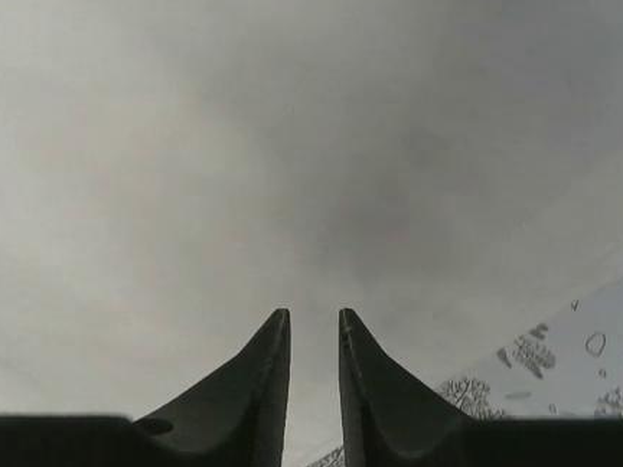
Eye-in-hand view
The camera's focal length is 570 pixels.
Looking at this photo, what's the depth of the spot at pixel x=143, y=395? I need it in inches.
Approximately 9.0 inches.

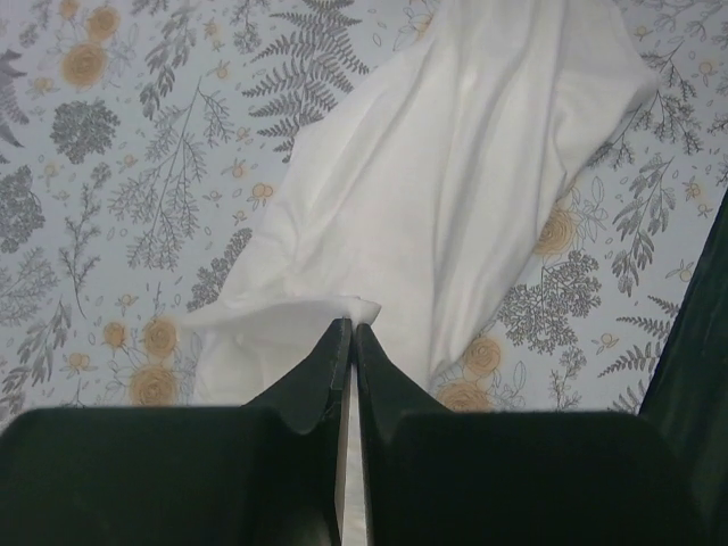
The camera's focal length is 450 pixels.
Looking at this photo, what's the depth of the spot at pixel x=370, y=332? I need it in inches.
Approximately 5.1 inches.

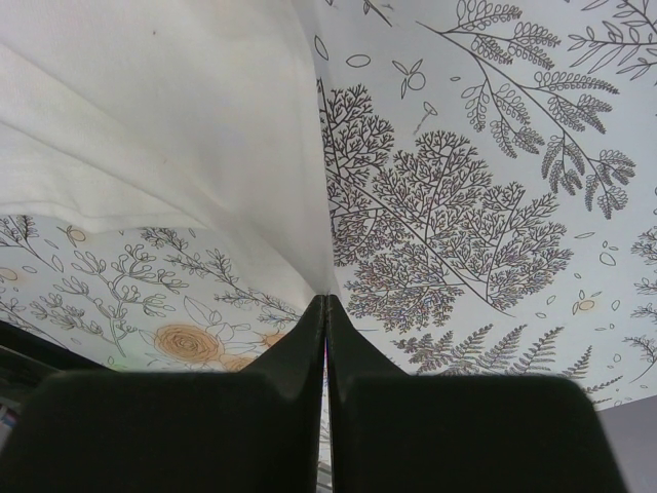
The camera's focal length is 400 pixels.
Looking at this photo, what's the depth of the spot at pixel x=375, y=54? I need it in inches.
Approximately 4.9 inches.

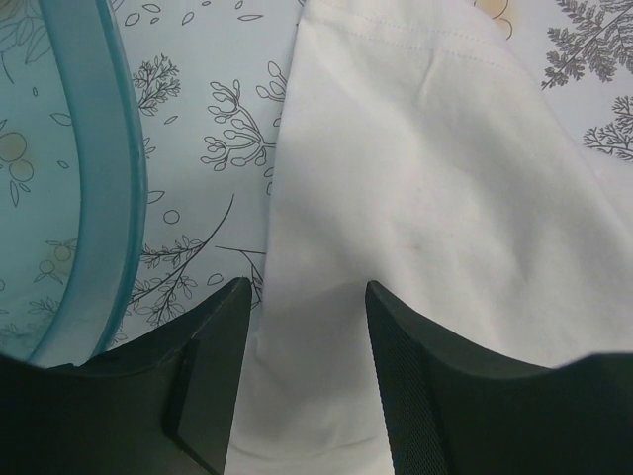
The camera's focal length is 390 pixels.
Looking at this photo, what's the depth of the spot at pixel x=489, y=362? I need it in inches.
Approximately 2.8 inches.

